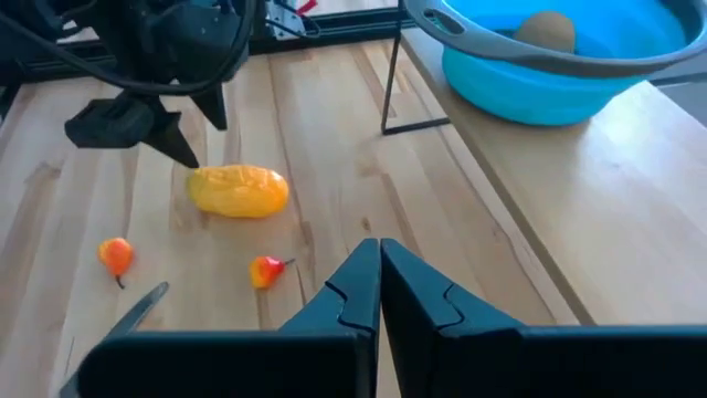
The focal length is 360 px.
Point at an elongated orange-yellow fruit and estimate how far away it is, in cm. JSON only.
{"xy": [236, 189], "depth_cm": 37.2}
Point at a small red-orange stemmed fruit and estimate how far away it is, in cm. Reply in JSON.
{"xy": [114, 249], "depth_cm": 35.3}
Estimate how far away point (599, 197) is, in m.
0.25
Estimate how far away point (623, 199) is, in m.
0.25
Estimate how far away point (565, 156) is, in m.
0.27
